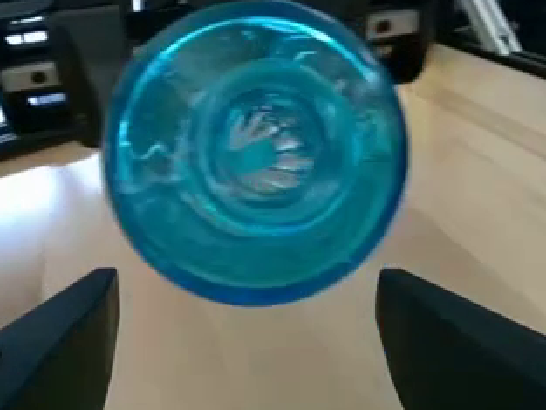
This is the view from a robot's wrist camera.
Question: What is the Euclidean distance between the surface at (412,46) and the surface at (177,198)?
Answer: 16.3 centimeters.

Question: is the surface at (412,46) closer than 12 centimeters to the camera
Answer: No.

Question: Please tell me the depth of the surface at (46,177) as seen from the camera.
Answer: 48.5 centimeters.

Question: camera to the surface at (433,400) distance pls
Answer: 9.0 centimeters.

